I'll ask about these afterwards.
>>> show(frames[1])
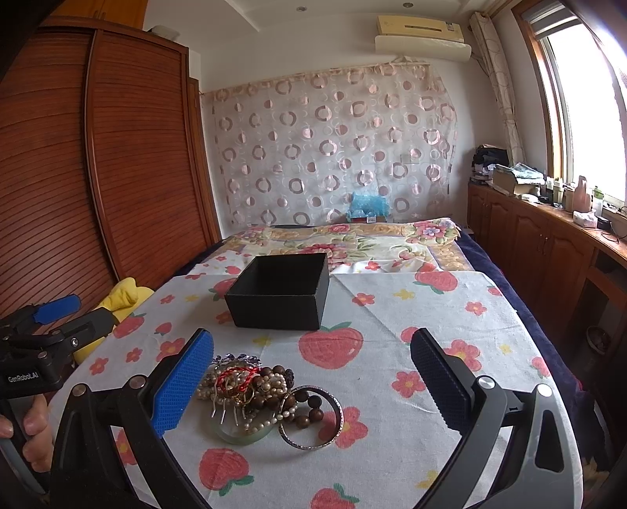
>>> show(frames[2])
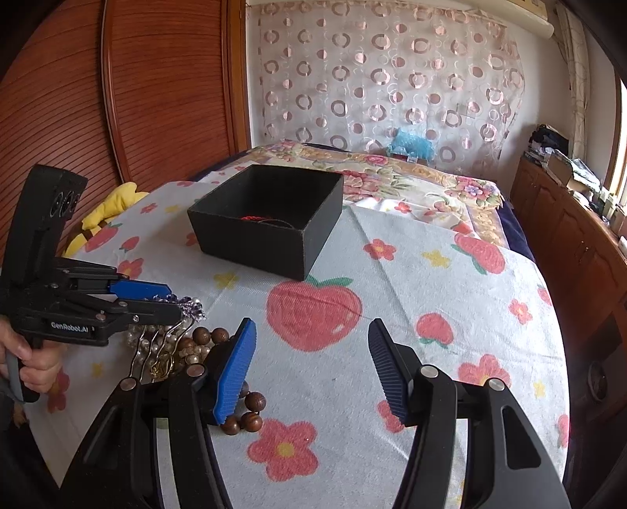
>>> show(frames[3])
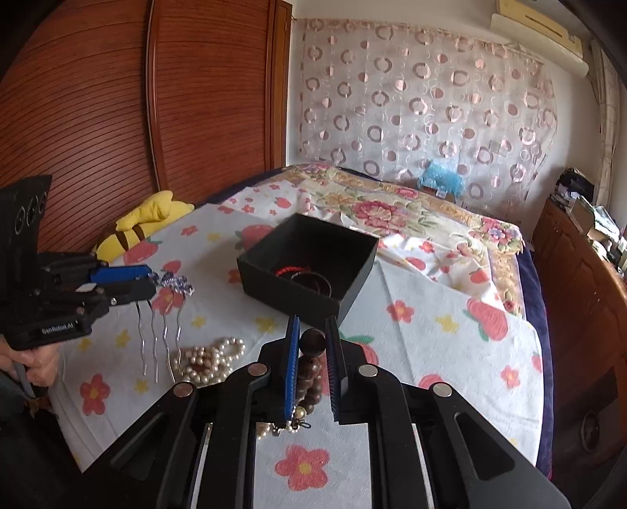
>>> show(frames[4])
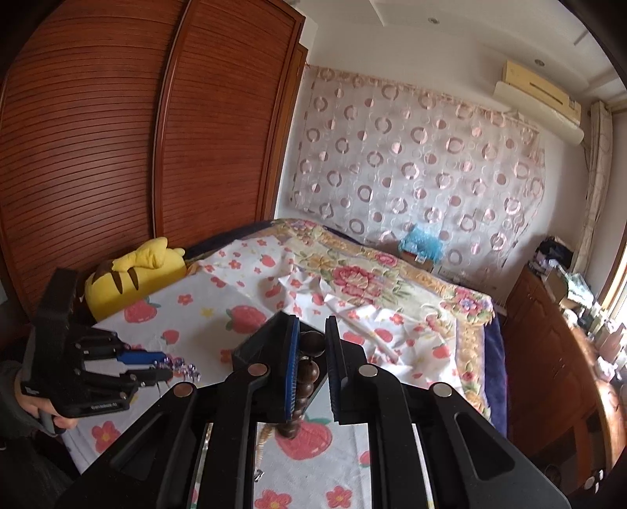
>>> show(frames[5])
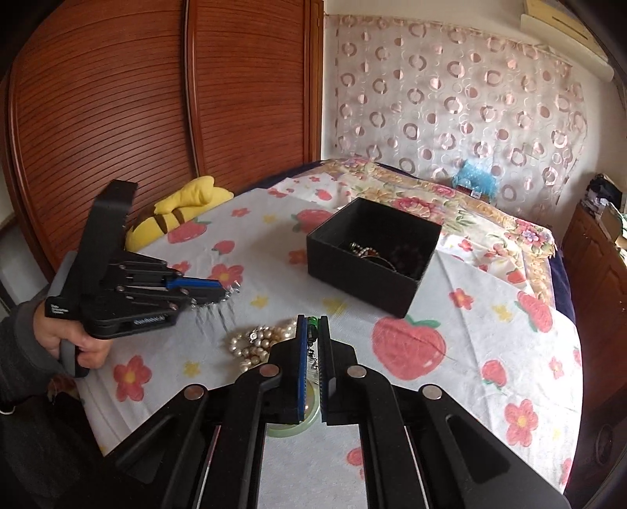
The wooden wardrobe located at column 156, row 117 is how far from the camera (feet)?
2.0
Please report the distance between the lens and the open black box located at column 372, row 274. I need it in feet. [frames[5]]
0.8
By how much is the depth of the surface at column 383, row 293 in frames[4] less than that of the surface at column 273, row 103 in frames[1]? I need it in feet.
2.3
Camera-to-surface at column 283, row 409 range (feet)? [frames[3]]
0.2
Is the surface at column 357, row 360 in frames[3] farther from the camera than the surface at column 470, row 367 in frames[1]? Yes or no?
No
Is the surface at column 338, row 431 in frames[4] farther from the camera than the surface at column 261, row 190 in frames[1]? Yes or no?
No
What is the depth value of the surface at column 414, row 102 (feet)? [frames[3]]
4.8
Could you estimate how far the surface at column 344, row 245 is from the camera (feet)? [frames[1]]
4.3
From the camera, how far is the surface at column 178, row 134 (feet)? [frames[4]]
2.4
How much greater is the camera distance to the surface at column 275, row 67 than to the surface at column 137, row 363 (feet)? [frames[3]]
2.6
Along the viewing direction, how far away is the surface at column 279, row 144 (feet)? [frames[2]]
4.4
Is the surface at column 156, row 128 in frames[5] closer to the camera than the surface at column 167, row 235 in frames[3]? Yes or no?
No
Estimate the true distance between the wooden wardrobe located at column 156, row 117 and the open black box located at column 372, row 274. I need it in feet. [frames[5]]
2.9
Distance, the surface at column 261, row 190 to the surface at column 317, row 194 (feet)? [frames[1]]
1.8
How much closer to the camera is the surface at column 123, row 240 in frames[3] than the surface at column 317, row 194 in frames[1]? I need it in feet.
5.3
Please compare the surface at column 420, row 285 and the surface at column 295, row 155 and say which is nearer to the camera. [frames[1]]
surface at column 420, row 285
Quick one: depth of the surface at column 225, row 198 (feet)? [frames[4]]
3.8
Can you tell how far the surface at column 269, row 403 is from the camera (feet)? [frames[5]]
0.2
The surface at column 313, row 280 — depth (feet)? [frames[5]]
0.9
